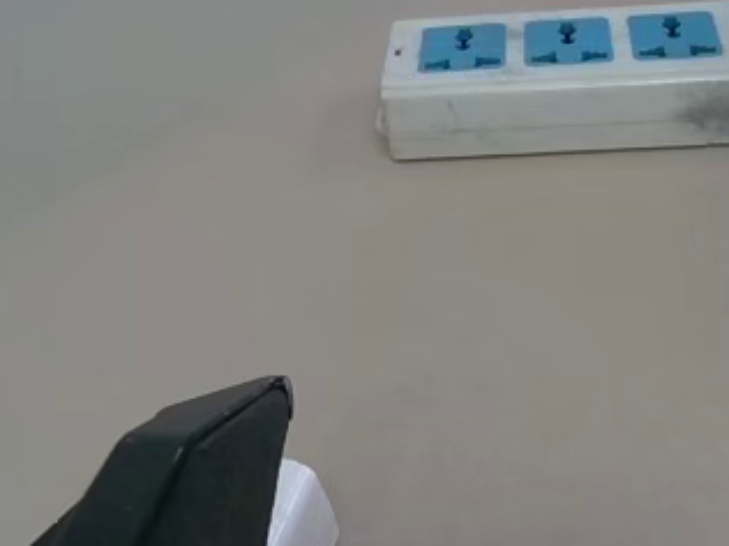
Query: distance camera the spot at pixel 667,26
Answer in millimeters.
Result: I'd say 342 mm.
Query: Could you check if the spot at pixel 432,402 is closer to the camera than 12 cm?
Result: no
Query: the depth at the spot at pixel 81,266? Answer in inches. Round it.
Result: Roughly 14 in from the viewpoint.
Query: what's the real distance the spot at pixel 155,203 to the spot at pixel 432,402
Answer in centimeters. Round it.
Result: Around 15 cm.
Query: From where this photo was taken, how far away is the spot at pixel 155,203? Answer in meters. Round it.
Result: It's about 0.37 m away.
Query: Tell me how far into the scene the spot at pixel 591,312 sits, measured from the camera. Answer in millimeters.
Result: Approximately 289 mm.
